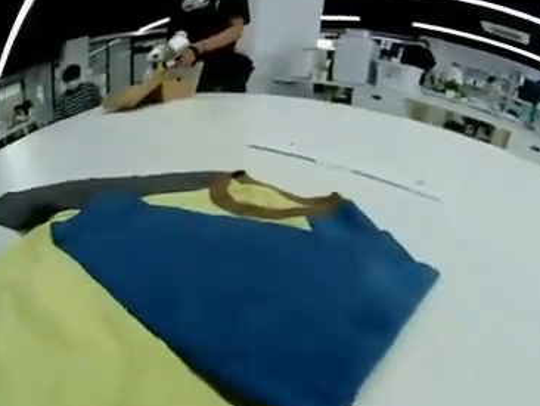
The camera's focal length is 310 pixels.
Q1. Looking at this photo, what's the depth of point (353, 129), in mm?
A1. 626 millimetres

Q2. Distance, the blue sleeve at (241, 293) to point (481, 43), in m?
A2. 6.925 metres

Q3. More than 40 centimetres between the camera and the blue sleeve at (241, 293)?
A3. Nope

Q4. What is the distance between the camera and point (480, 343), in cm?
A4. 13.6 centimetres

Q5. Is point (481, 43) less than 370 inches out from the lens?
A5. Yep

